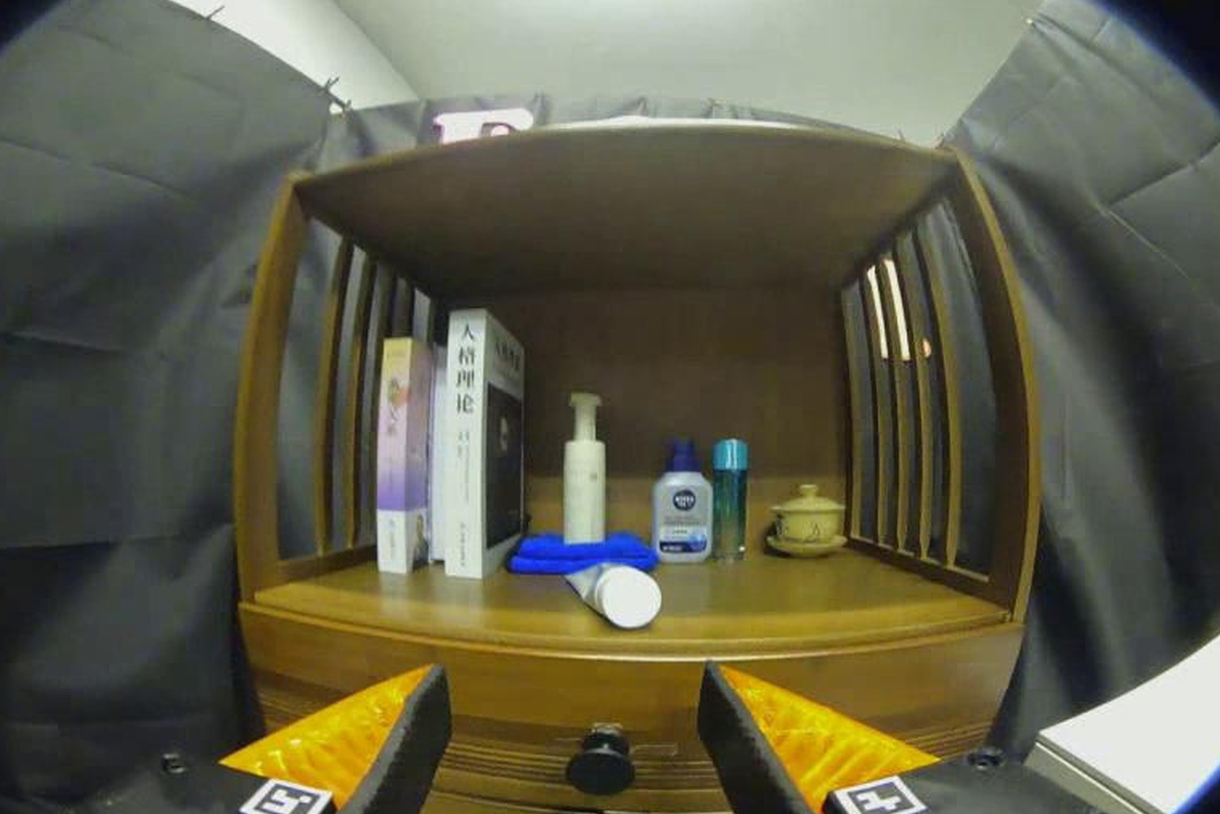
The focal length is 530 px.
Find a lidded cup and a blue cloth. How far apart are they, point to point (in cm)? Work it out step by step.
Lidded cup: pixel (808, 520), depth ≈ 50.1 cm
Blue cloth: pixel (580, 553), depth ≈ 46.8 cm
Offset in the image plane ≈ 23.3 cm
Depth offset = 50.1 − 46.8 = 3.3 cm
Straight-line distance = √(offset in the image plane² + depth offset²) = √(23.3² + 3.3²) = 23.5 cm
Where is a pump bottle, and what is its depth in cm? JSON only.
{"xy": [585, 469], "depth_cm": 52.7}
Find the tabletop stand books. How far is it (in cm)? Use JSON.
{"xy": [467, 445], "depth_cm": 43.4}
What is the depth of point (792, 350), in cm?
60.0
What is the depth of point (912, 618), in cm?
27.4
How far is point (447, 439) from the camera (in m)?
0.434
